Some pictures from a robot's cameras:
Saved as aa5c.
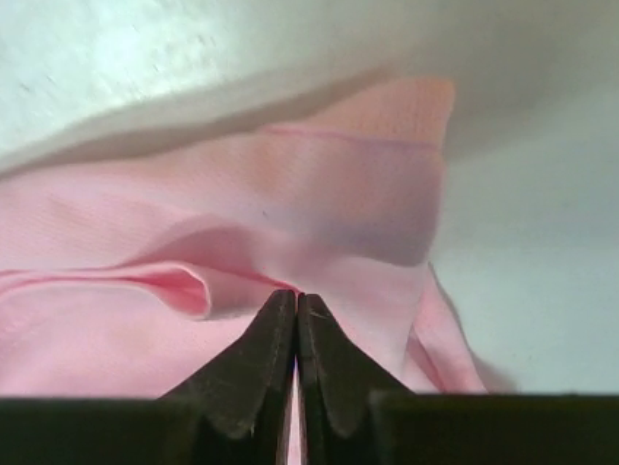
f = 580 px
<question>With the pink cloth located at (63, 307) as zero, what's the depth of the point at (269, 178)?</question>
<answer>Roughly -3.7 cm.</answer>
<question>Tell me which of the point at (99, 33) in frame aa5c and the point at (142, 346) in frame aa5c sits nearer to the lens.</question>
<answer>The point at (99, 33) in frame aa5c.</answer>
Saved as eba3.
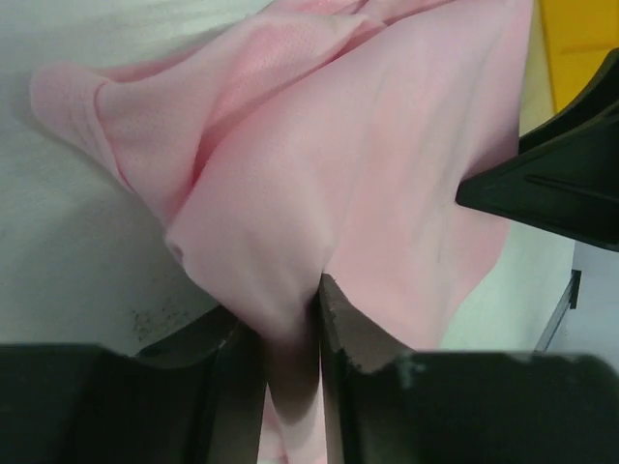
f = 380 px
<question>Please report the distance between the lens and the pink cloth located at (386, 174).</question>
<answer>Roughly 16.9 cm.</answer>
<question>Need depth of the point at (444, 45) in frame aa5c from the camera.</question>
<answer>Roughly 13.0 cm.</answer>
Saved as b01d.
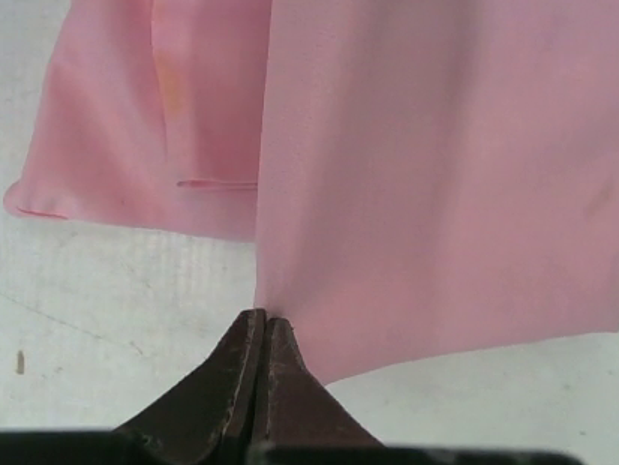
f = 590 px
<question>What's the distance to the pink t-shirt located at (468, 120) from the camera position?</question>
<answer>Roughly 22.7 cm.</answer>
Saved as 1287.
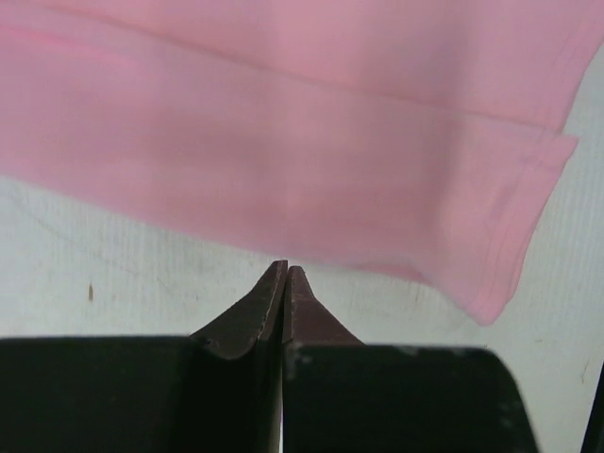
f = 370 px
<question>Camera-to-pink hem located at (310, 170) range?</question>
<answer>Roughly 23.0 cm.</answer>
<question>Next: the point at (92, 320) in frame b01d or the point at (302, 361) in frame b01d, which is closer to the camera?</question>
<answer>The point at (302, 361) in frame b01d.</answer>
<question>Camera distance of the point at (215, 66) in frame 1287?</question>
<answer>Roughly 22.4 cm.</answer>
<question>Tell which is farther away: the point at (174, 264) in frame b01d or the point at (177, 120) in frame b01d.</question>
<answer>The point at (174, 264) in frame b01d.</answer>
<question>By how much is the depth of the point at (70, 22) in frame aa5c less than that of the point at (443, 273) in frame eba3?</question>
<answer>11.0 cm.</answer>
